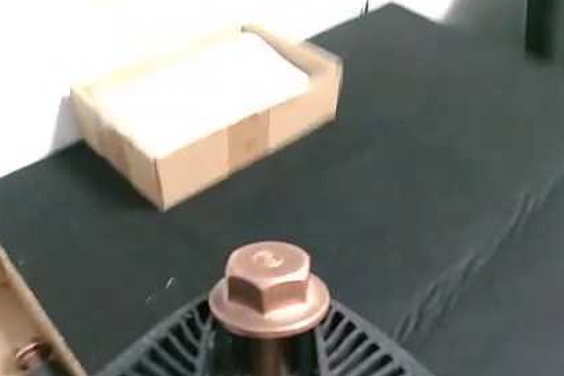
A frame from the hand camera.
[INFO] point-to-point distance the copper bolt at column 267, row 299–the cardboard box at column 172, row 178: 327 mm.
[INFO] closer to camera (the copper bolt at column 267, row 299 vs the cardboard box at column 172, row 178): The copper bolt.
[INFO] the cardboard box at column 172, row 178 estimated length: 202 mm.
